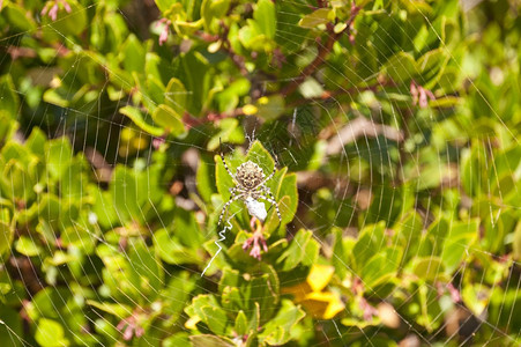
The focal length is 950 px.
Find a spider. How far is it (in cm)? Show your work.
Location: (250, 186)
Edge pixels: (221, 157), (281, 216)
Apparent span = √((281 - 221)² + (216 - 157)²) = 84 px
True span ≈ 3.7 cm
Depth = focal length × true span / apparent span = 950 × 3.7 / 84 = 41.8 cm
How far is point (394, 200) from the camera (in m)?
0.394
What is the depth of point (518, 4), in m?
0.435
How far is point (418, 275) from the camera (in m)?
0.379
